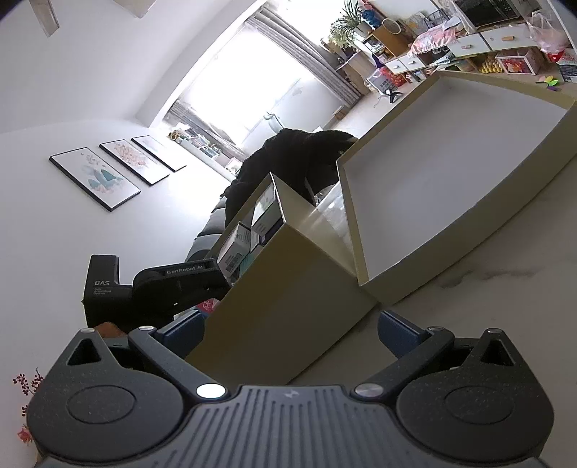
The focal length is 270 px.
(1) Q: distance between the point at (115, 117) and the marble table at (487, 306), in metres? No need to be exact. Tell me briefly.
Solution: 3.74m or so.
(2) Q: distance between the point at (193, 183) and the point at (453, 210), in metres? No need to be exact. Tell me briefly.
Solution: 2.99m or so.
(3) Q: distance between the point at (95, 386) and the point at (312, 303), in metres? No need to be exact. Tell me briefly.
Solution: 0.18m or so.
